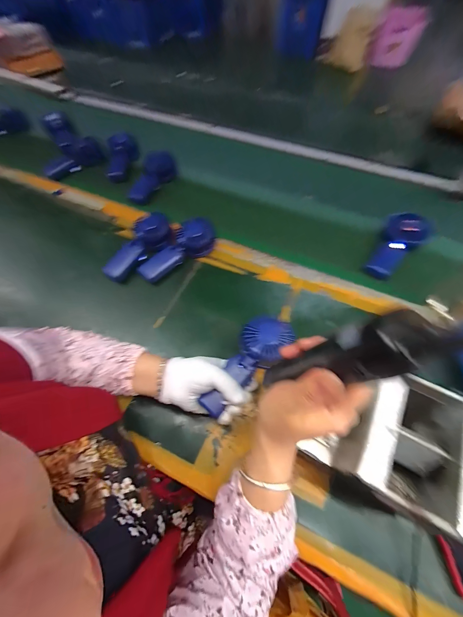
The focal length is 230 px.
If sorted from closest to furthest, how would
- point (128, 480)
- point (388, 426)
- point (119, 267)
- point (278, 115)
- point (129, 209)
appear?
point (388, 426)
point (128, 480)
point (119, 267)
point (129, 209)
point (278, 115)

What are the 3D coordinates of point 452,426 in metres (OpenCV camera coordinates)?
(0.240, 0.128, 0.253)

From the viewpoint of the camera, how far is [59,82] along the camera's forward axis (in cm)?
78.9

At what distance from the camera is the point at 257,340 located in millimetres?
359

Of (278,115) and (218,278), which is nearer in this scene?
(218,278)

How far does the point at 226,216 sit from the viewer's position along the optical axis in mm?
592

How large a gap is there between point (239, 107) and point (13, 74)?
822 mm

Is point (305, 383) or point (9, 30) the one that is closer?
point (305, 383)

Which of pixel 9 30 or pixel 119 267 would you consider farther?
pixel 9 30

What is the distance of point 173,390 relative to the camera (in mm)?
323

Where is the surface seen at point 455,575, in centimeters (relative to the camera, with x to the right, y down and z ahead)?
(26.3, 31.3, 27.4)

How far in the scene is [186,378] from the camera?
1.062 ft

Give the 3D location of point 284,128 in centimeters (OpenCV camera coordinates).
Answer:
(26.9, -91.0, 117.9)

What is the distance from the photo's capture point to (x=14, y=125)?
2.291ft

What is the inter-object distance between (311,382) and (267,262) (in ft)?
1.22

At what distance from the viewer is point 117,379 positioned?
338mm

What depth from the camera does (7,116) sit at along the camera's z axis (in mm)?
684

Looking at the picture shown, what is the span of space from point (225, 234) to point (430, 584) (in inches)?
25.63

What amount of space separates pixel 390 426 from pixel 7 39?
140.5 centimetres

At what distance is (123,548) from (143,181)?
68.6cm

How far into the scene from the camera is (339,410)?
0.17 metres

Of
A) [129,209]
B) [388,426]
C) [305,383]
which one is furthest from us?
[129,209]

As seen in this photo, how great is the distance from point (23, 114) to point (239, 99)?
2.596ft
